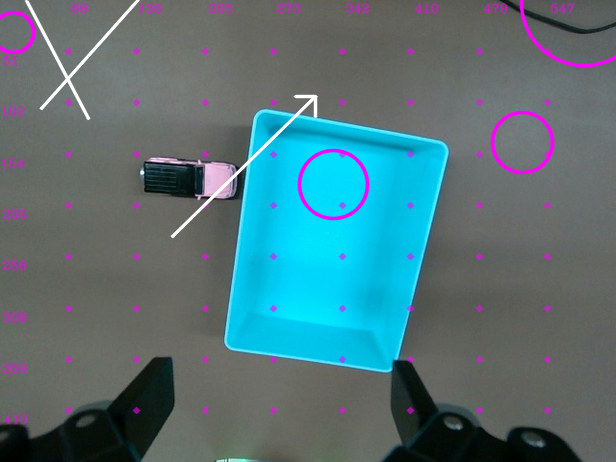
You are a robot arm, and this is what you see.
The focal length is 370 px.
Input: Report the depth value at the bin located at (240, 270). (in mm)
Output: 507
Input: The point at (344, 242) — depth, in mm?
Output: 568
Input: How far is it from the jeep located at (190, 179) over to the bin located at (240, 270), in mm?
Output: 141
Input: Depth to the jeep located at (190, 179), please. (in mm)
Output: 505
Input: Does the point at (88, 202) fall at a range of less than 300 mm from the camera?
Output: No.
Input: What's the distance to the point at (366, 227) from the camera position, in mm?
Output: 563
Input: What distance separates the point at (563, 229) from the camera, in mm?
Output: 573
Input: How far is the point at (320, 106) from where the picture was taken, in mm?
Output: 534
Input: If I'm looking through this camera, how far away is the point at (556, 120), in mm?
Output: 540
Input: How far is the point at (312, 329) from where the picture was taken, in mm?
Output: 574
